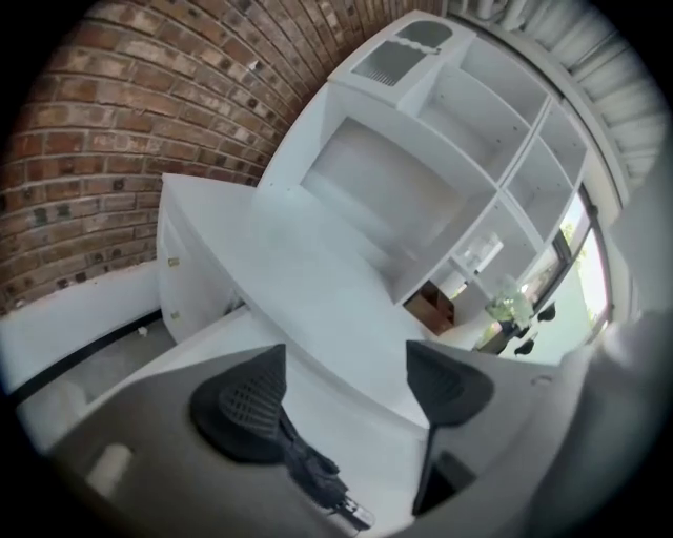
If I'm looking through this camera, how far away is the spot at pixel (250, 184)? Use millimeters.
about 641 mm
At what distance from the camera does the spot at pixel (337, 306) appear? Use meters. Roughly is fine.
about 0.32 m
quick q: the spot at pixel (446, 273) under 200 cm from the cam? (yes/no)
yes
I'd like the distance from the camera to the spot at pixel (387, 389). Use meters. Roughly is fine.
about 0.23 m
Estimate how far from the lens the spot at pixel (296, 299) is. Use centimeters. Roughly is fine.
about 27 cm
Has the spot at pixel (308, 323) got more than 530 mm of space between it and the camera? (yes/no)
no
